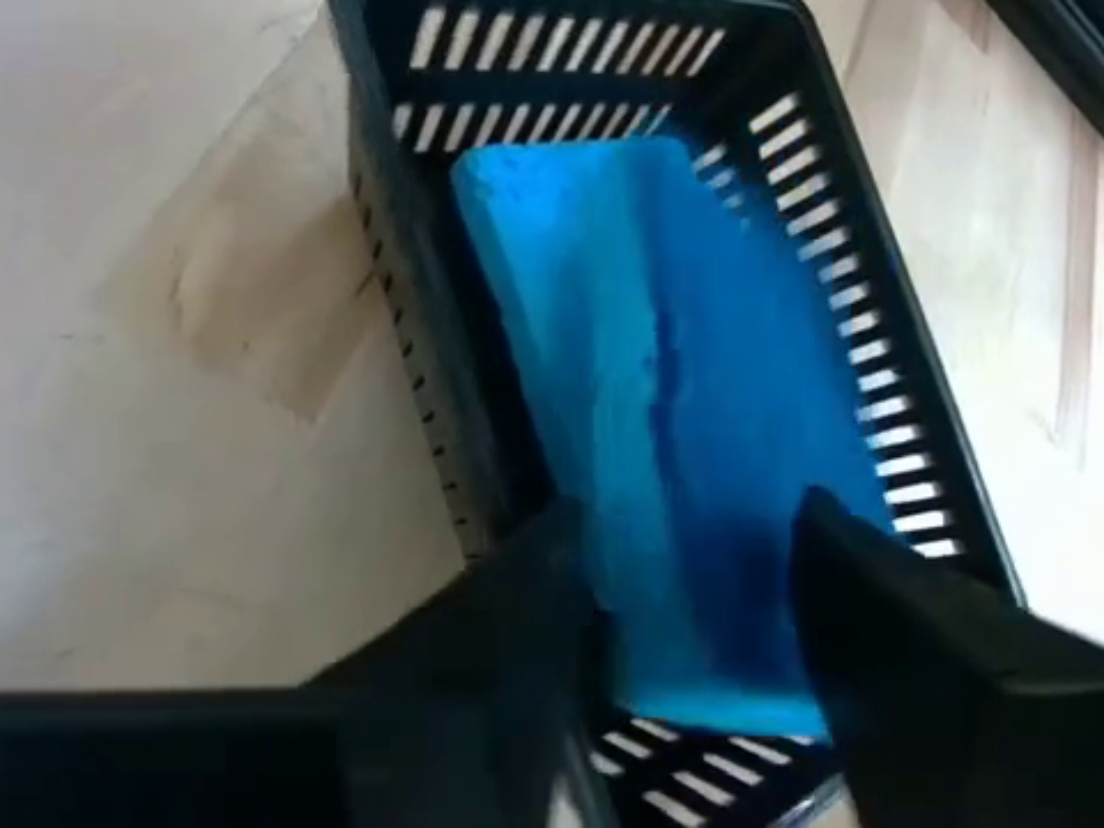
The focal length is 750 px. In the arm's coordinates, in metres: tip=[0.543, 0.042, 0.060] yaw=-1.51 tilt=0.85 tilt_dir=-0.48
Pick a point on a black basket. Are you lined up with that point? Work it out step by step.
Black basket: pixel (479, 70)
Spot straight below the gripper: (697, 536)
Offset right in the image ≈ -0.032 m
Offset up in the image ≈ 0.089 m
Image right, in the arm's axes = (cos(yaw), sin(yaw)) = (cos(-1.51), sin(-1.51)) = (0.061, -0.998)
Image up, in the arm's axes = (-sin(yaw), cos(yaw)) = (0.998, 0.061)
Move = offset right × image right + offset up × image up = -0.032 × (0.061, -0.998) + 0.089 × (0.998, 0.061) = (0.087, 0.037) m
Goal = tip + move = (0.543, 0.042) + (0.087, 0.037) = (0.630, 0.079) m
Distance to move = √(0.087² + 0.037²) = 0.095 m
Lined up (within 0.02 m)? 0.095 ≥ 0.02, so no
